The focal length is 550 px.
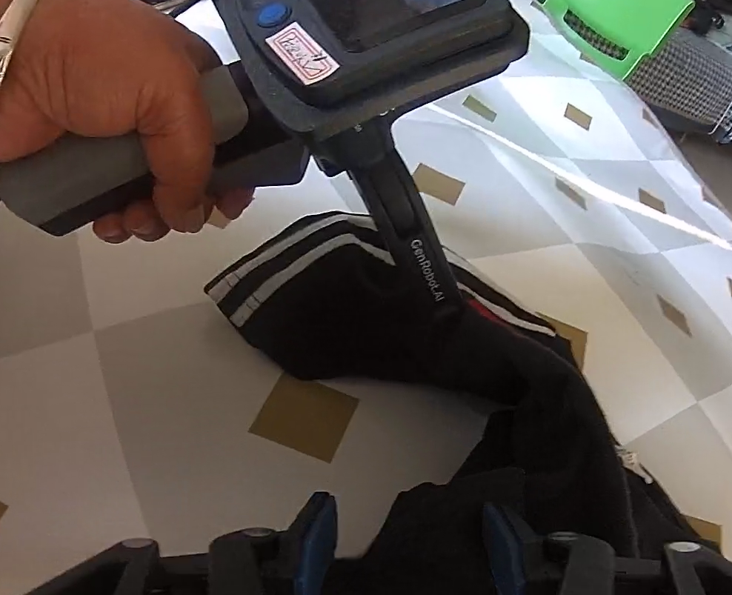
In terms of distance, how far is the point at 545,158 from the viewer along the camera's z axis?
0.626 metres

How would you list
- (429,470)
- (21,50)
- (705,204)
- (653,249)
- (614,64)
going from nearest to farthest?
1. (21,50)
2. (429,470)
3. (653,249)
4. (705,204)
5. (614,64)

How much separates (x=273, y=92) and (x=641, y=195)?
0.635 m

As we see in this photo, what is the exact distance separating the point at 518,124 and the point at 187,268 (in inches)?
20.00

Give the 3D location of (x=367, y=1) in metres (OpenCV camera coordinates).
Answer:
(-0.001, -0.098, 0.163)

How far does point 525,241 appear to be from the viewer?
1.422ft

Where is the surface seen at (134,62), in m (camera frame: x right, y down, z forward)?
(-0.075, -0.078, 0.156)

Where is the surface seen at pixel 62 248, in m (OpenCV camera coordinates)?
(-0.185, -0.035, 0.300)

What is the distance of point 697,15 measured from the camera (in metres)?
1.453

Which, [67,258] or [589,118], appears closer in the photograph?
[67,258]

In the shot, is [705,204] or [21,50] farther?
[705,204]

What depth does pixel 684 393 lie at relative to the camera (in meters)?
0.362

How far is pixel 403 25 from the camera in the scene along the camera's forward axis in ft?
0.517

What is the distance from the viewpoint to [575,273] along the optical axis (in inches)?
16.71

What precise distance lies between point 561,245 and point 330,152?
0.310m

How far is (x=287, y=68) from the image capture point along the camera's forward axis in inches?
6.32

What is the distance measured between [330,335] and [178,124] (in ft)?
0.461

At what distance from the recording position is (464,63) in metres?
0.161

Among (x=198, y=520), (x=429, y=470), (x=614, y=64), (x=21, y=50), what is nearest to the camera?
(x=21, y=50)

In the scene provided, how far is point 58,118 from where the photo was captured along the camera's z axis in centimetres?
15.8

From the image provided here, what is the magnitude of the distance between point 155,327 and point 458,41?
0.691 ft

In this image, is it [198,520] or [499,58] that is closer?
[499,58]

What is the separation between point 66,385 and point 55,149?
0.127 metres
